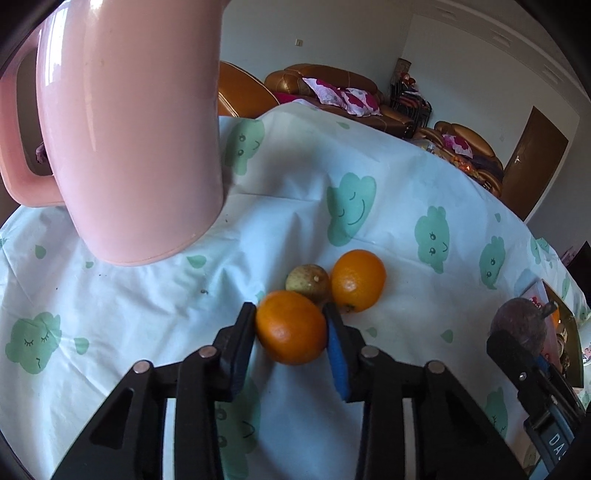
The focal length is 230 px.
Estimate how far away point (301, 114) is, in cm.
18.0
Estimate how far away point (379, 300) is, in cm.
14.8
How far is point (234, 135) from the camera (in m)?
0.194
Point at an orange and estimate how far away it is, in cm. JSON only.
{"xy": [290, 324], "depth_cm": 9.6}
